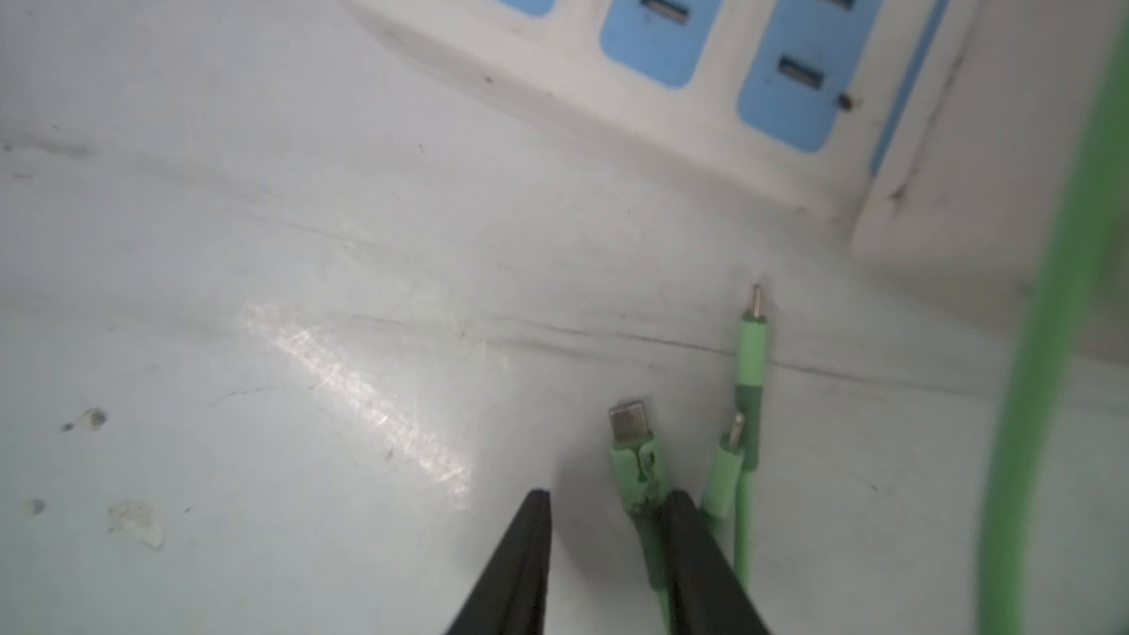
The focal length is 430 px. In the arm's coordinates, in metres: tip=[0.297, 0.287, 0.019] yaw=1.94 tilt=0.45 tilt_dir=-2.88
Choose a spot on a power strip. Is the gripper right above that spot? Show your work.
Power strip: at (709, 35)
Going straight down, the gripper lands at: (608, 507)
Gap right in the picture ≈ 0.014 m
Gap up in the picture ≈ 0.087 m
Picture right, in the arm's axes = (cos(yaw), sin(yaw)) = (cos(1.94), sin(1.94)) = (-0.361, 0.933)
Picture up, in the arm's axes = (-sin(yaw), cos(yaw)) = (-0.933, -0.361)
Move = gap right × picture right + gap up × picture up = 0.014 × (-0.361, 0.933) + 0.087 × (-0.933, -0.361) = (-0.086, -0.018) m
Target = tip + move = (0.297, 0.287) + (-0.086, -0.018) = (0.211, 0.269) m
Distance to move = √((-0.086)² + (-0.018)²) = 0.088 m
Lined up (within 0.02 m)? 0.088 ≥ 0.02, so no
